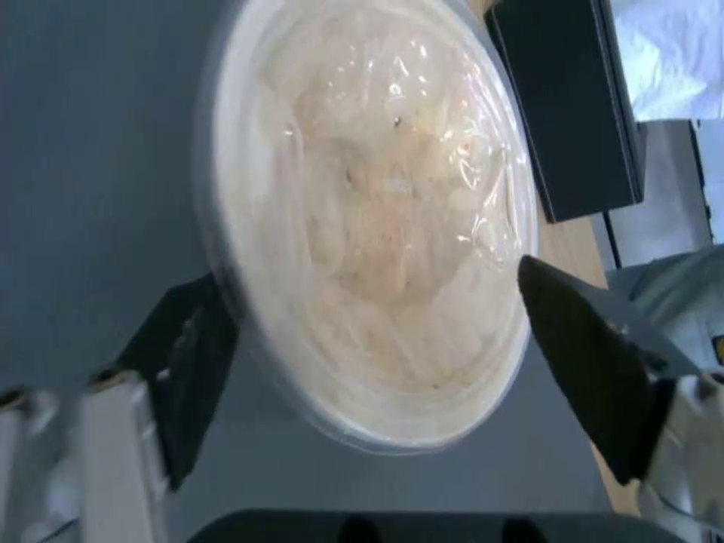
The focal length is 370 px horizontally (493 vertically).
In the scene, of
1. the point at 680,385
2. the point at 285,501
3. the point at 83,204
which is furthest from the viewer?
the point at 285,501

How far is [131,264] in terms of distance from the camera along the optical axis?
0.463 ft

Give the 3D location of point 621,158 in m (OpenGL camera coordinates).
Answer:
(0.269, 0.090, -0.375)

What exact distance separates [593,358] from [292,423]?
13.4 centimetres

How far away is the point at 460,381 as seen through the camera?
6.36 inches

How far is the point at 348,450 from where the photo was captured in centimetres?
20.4

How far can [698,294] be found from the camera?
91.8 cm

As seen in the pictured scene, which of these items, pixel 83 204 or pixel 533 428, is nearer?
pixel 83 204

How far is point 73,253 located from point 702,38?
0.50 m

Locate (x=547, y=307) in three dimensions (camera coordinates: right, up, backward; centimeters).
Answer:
(5.8, -0.8, -11.5)

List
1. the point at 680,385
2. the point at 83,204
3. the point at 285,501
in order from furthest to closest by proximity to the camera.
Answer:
the point at 285,501
the point at 83,204
the point at 680,385

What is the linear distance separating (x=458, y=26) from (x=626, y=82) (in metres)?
0.28

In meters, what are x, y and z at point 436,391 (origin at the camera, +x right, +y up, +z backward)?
(0.031, -0.036, -0.149)

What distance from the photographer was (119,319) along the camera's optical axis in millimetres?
137

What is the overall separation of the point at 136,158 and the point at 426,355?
0.438ft

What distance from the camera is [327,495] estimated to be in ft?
0.63

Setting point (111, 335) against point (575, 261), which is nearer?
point (111, 335)

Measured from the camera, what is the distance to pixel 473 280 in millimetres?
201

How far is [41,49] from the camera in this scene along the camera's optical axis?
5.02 inches

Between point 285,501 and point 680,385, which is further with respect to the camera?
point 285,501

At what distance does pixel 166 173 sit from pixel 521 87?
365 mm

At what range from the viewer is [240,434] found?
0.16 meters

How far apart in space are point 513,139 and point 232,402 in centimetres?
18.6
